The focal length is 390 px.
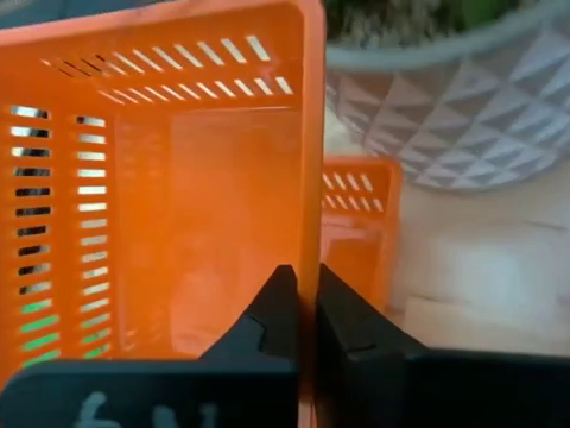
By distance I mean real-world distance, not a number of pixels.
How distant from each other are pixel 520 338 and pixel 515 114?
10.9 cm

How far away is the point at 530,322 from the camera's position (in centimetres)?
19.3

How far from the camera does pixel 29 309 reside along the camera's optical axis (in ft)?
0.462

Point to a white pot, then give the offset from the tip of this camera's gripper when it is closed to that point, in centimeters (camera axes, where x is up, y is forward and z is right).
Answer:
[488,107], offset (5.6, 3.1, 7.0)

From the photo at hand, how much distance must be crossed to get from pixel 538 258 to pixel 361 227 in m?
0.087

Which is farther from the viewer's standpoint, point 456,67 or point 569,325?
point 569,325

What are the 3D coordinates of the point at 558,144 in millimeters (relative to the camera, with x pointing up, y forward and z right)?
(31, 184, 123)

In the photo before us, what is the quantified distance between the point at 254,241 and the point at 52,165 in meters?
0.088

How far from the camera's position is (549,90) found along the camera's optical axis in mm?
140

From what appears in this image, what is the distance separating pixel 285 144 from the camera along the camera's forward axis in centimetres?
15.4

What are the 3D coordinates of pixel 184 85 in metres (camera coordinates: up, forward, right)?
(0.049, 0.143, -0.038)

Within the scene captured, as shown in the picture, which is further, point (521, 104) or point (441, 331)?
point (441, 331)

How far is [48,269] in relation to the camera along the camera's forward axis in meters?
0.148

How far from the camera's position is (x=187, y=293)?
17.2cm

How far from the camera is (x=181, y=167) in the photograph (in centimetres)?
16.8

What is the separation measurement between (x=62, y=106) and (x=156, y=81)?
0.044 meters

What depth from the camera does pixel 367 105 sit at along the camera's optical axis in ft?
0.487

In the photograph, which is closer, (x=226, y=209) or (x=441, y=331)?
(x=226, y=209)
